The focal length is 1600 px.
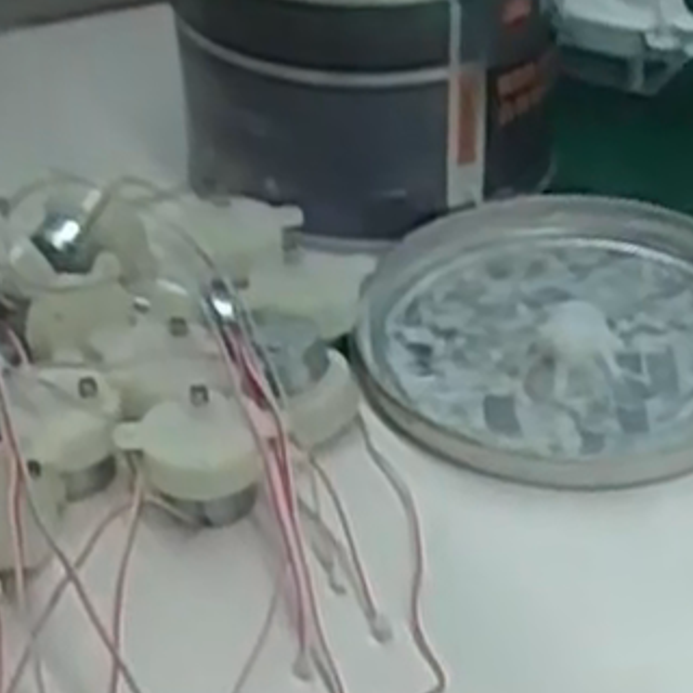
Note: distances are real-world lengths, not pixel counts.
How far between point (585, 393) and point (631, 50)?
180mm

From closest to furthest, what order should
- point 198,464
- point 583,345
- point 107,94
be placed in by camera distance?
point 198,464 → point 583,345 → point 107,94

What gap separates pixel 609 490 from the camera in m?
0.427

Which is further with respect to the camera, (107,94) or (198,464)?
(107,94)

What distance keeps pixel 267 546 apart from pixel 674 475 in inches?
4.43

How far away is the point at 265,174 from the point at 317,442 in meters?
0.104

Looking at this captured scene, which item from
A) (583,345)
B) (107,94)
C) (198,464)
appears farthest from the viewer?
(107,94)

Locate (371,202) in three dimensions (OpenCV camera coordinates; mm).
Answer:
(8, -43, 495)

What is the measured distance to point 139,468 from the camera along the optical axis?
1.377 ft

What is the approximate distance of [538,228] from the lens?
0.521 m

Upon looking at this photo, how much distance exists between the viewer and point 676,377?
0.462 metres

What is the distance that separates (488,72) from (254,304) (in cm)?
10.1

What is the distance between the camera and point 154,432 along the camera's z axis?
1.355 feet

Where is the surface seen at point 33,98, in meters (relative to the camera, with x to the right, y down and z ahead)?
(-0.111, -0.088, 0.594)

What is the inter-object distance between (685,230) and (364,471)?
5.78 inches

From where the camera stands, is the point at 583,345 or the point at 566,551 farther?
the point at 583,345

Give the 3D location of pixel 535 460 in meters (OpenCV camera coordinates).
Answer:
(0.051, 0.030, 0.429)

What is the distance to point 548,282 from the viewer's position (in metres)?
0.505

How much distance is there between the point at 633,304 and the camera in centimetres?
49.4

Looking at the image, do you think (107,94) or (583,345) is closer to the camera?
(583,345)

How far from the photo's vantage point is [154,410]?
16.55 inches

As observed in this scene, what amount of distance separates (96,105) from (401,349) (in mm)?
167

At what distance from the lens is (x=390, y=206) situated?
1.647 feet
